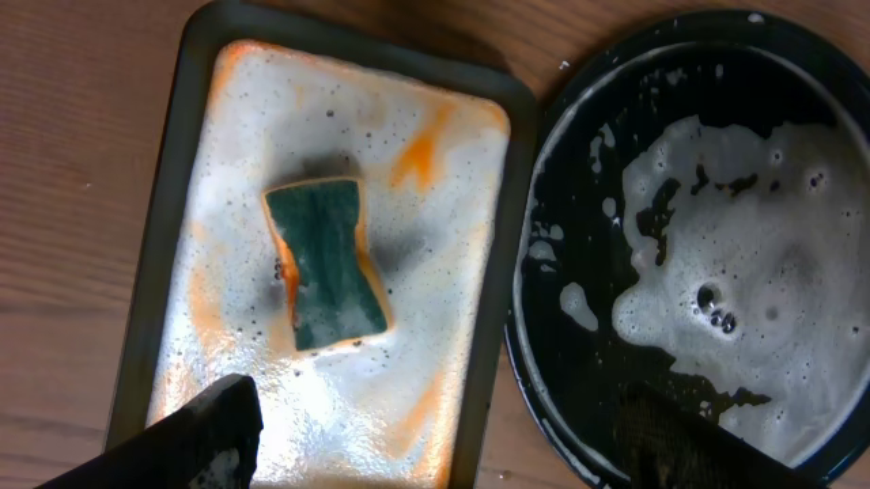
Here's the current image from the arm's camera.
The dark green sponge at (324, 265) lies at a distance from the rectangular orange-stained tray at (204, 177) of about 8.5 cm.
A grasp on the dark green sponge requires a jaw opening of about 4.8 cm.
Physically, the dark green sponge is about 8.7 cm in length.
